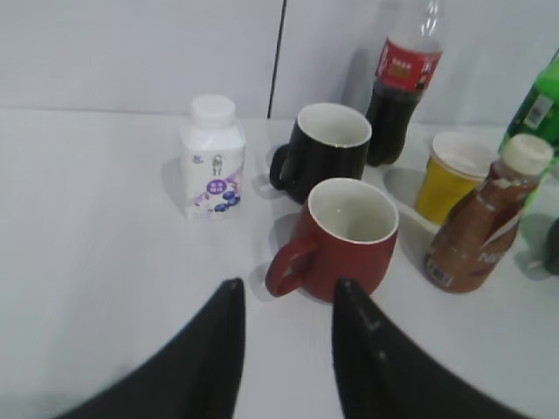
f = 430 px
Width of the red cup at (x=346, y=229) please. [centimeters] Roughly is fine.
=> 8 centimeters
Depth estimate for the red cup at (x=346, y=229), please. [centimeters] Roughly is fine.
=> 41 centimeters
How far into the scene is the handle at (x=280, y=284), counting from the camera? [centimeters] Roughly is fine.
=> 37 centimeters
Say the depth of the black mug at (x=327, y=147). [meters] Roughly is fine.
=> 0.42 meters
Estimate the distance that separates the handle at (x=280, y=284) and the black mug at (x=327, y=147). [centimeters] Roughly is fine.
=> 14 centimeters
